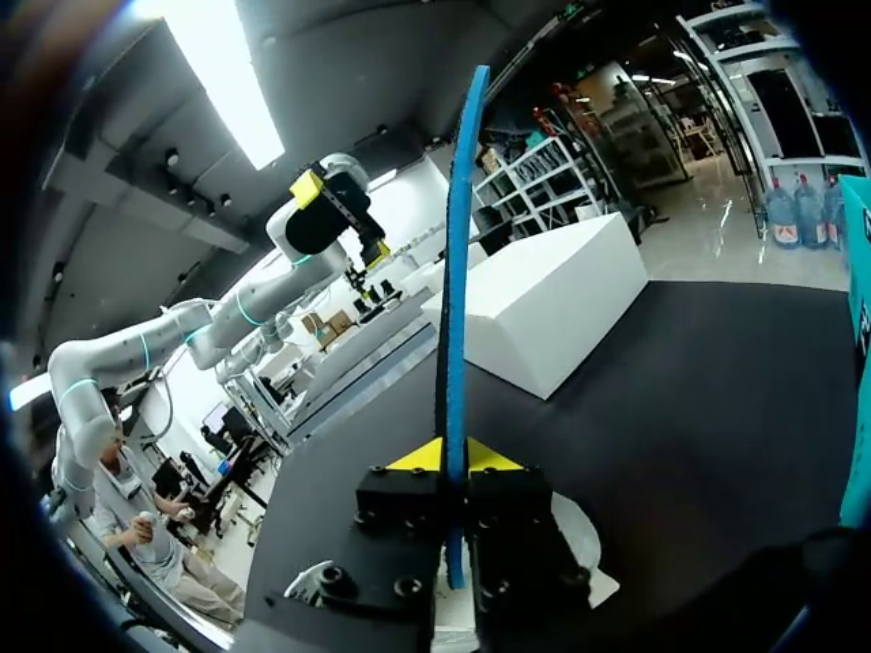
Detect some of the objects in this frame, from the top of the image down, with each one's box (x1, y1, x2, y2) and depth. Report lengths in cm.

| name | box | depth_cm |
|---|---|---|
| metal shelf rack | [474, 137, 604, 234] | 369.4 |
| white box | [465, 212, 648, 399] | 33.8 |
| cardboard box | [328, 312, 354, 335] | 411.1 |
| cardboard box | [302, 313, 338, 350] | 404.9 |

